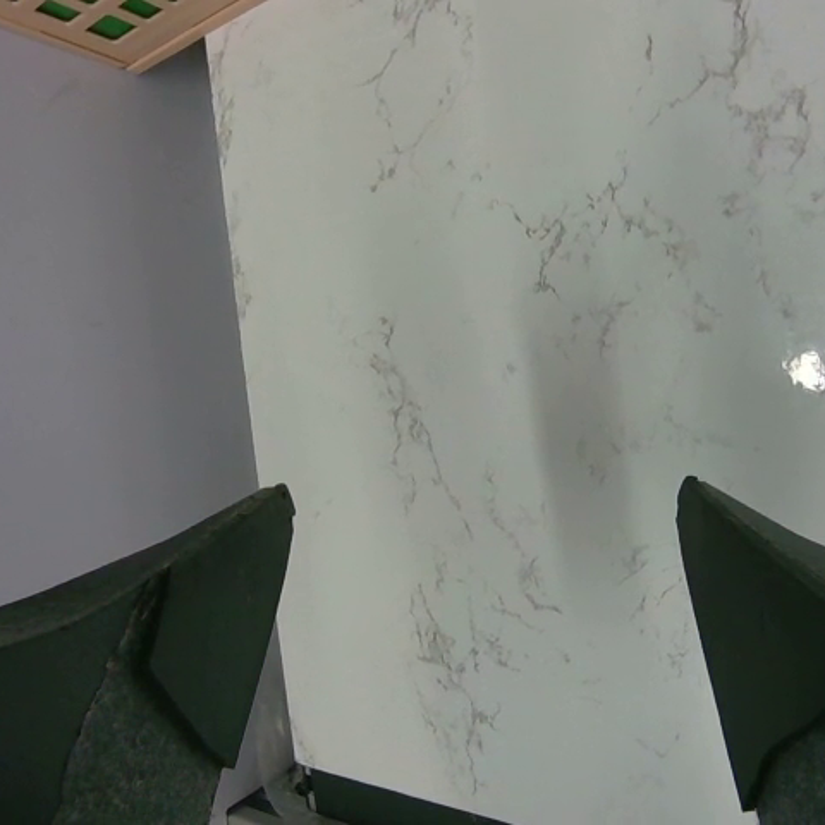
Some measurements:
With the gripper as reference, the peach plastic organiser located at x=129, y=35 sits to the left.
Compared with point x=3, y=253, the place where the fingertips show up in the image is lower.
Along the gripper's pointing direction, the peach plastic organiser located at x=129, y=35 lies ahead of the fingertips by 25 cm.
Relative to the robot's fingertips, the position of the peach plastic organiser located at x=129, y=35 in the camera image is higher.
